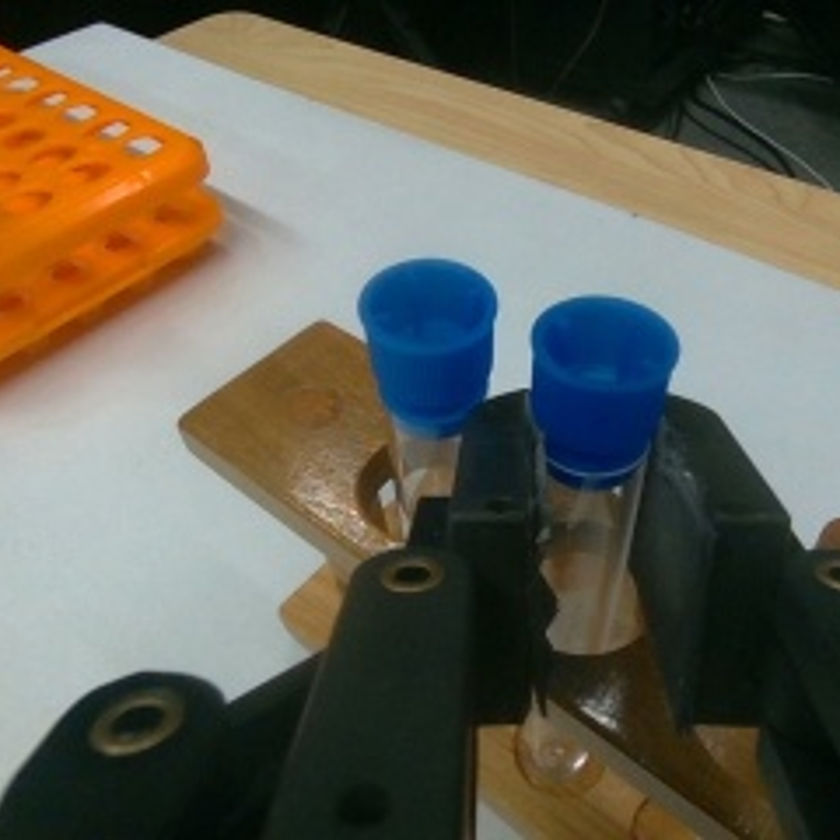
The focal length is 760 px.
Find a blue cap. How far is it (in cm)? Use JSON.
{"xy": [425, 306], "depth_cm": 8.0}
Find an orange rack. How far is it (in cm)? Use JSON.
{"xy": [33, 187], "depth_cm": 26.3}
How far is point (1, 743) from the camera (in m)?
0.181
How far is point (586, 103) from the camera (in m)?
1.525
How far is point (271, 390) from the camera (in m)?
0.137
